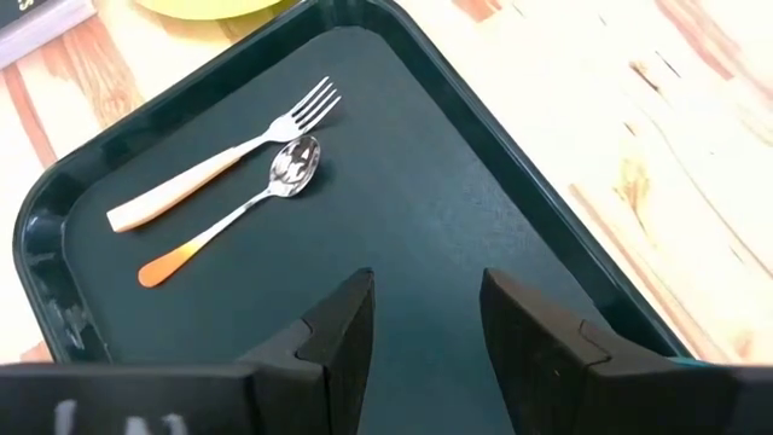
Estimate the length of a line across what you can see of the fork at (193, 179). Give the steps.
Actual size ≈ 20.3 cm
Opposite edges: (114, 229), (336, 92)
Size in pixels = √((336 − 114)² + (229 − 92)²) = 261 px
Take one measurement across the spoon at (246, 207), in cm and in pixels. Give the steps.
Actual size ≈ 16.6 cm
Opposite edges: (154, 286), (319, 146)
Size in pixels = √((319 − 154)² + (286 − 146)²) = 216 px
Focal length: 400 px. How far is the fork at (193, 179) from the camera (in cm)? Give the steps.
Distance = focal length × actual size ÷ size in pixels = 400 × 20.3 ÷ 261 = 31.1 cm
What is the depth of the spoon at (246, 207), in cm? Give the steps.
Distance = focal length × actual size ÷ size in pixels = 400 × 16.6 ÷ 216 = 30.7 cm
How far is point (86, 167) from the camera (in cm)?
31.5
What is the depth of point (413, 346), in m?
0.274
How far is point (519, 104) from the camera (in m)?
0.307
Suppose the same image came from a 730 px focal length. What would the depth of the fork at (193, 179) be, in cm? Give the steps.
Distance = focal length × actual size ÷ size in pixels = 730 × 20.3 ÷ 261 = 56.8 cm
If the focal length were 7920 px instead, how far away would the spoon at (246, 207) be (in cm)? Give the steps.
Distance = focal length × actual size ÷ size in pixels = 7920 × 16.6 ÷ 216 = 608.7 cm
